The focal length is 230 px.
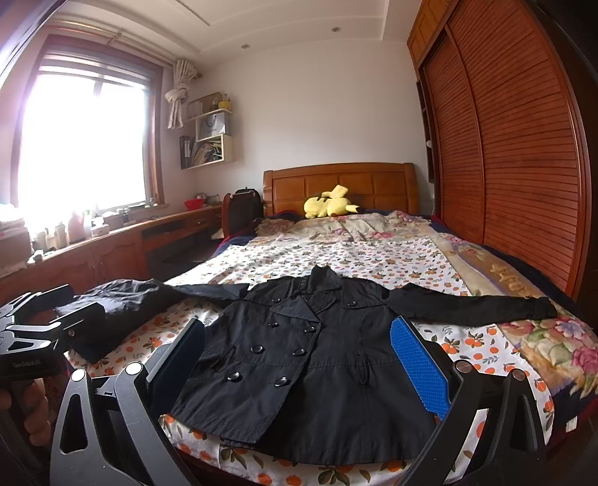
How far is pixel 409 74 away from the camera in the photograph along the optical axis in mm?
1622

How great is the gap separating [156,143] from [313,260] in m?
1.949

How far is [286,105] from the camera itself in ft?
6.600

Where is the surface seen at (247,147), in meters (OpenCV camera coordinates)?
(-0.546, -1.138, 2.222)

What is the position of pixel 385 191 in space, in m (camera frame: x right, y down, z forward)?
(0.796, -0.579, 1.962)

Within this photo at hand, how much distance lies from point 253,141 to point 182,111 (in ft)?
2.865

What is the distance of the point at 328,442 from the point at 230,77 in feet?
9.936

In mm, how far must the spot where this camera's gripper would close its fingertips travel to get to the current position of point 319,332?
389

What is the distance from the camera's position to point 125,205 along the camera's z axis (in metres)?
1.576

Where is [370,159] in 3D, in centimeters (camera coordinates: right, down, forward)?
(68.9, -92.0, 201.2)

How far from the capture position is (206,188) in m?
2.439

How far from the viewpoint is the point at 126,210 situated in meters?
1.472

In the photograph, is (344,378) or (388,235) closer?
(344,378)

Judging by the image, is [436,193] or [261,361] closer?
[261,361]

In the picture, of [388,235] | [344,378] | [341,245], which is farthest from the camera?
[388,235]

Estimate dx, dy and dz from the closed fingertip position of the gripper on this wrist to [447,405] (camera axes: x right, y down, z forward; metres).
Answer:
(0.048, 0.013, -0.078)

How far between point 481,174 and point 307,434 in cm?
131.8

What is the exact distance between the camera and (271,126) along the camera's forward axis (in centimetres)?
210.9

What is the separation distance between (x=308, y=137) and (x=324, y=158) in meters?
0.266

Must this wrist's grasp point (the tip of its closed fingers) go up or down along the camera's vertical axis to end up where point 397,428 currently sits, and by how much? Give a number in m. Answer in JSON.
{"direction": "down", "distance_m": 0.195}

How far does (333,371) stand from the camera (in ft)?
1.154

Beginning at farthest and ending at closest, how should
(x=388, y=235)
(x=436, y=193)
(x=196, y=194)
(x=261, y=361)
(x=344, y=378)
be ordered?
(x=196, y=194) > (x=436, y=193) > (x=388, y=235) > (x=261, y=361) > (x=344, y=378)

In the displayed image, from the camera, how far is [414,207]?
6.283 ft

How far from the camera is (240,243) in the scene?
4.914 ft

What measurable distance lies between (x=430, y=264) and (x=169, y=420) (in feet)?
3.077

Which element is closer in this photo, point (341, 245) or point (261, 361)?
point (261, 361)

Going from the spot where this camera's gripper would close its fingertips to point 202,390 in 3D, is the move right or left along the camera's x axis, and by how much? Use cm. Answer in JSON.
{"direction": "left", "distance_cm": 16.9}
